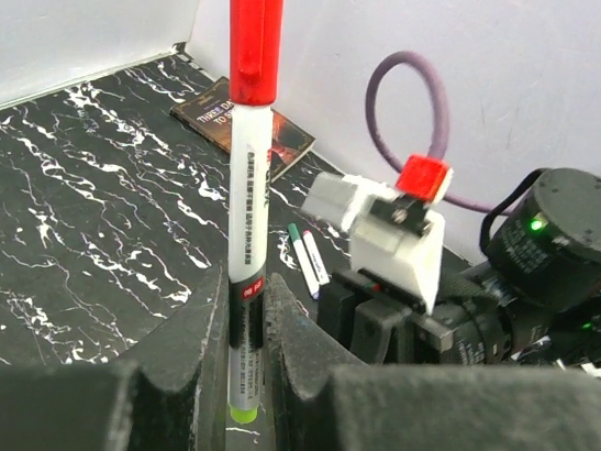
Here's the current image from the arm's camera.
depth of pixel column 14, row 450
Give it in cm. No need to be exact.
3 cm
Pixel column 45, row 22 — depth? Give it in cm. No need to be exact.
63 cm
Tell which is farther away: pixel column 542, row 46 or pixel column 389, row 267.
pixel column 542, row 46
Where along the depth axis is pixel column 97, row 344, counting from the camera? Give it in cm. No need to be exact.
46 cm
